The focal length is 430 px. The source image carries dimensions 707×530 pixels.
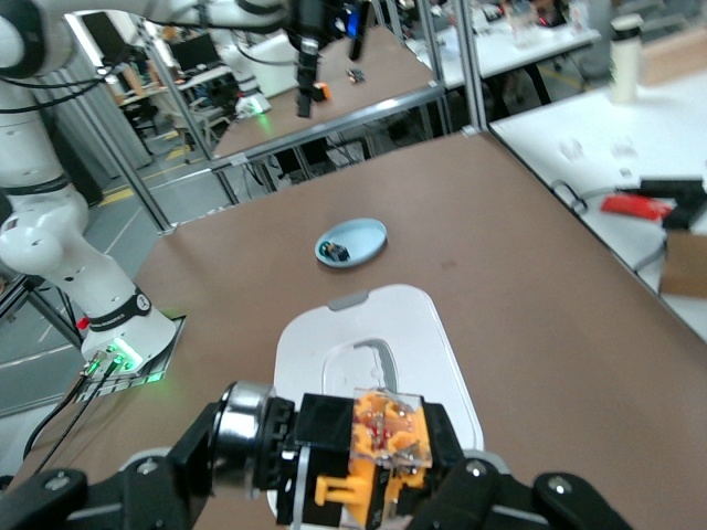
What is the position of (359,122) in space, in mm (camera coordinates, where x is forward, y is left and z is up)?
(2048, -16, 696)

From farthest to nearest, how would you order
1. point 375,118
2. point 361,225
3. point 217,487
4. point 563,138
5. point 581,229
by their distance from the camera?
point 375,118 > point 563,138 > point 361,225 > point 581,229 > point 217,487

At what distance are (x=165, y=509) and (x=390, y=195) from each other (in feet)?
3.906

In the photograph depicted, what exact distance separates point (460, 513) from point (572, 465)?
1.772ft

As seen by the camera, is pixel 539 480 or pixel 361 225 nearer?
pixel 539 480

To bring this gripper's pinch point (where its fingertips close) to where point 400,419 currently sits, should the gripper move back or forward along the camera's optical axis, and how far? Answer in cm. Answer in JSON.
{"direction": "back", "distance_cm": 2.8}

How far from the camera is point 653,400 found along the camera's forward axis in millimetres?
563

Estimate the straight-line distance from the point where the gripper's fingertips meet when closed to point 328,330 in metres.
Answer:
0.459

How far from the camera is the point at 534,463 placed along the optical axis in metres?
0.544

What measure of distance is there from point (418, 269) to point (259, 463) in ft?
2.707

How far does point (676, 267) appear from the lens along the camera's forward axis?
677mm

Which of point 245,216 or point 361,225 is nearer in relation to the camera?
point 361,225

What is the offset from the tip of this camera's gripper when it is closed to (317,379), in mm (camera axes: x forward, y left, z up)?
(391, 39, -86)

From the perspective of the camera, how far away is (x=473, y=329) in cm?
75.2

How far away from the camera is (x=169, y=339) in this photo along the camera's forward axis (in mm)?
978

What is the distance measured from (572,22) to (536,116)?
3.334 ft

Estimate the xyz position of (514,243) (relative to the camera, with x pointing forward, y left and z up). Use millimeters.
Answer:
(906, -335, 50)

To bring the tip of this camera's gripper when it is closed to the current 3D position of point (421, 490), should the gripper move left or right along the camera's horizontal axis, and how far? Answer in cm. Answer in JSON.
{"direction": "right", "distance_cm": 3.0}

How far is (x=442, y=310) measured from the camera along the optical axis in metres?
0.810

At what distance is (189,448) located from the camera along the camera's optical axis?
0.123 m

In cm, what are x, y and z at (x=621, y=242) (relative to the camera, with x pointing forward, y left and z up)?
(81.4, -50.8, 4.7)

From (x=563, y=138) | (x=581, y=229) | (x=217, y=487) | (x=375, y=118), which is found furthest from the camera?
(x=375, y=118)

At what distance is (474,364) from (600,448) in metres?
0.209

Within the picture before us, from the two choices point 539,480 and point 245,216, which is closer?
point 539,480

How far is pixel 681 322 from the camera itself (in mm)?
639

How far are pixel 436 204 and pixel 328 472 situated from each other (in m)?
1.055

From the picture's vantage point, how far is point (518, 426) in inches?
23.15
